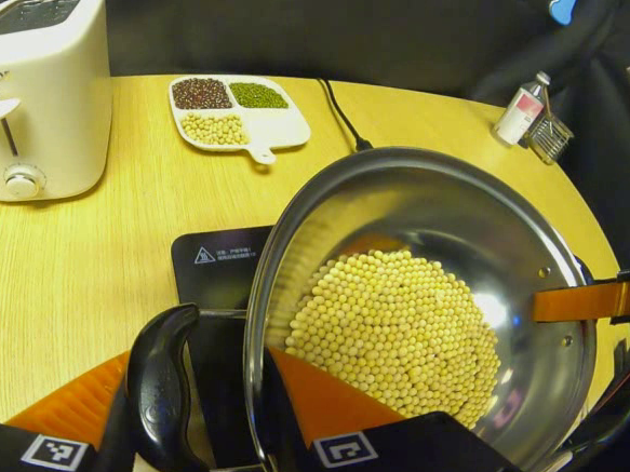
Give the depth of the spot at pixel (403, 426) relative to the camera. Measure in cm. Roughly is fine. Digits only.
8
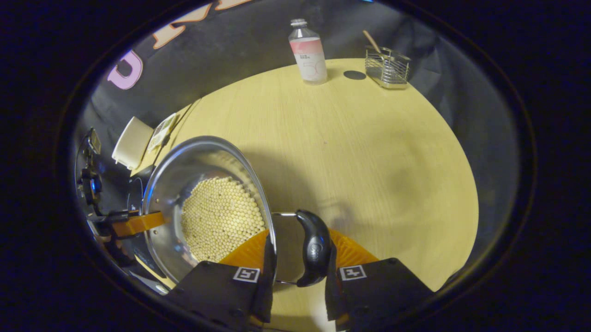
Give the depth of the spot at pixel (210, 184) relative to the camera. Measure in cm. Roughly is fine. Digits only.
22
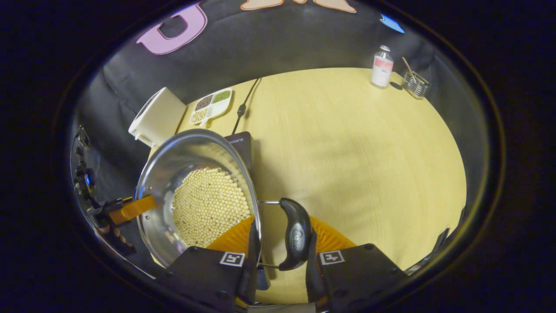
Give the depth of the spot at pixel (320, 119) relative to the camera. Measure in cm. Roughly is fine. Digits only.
25
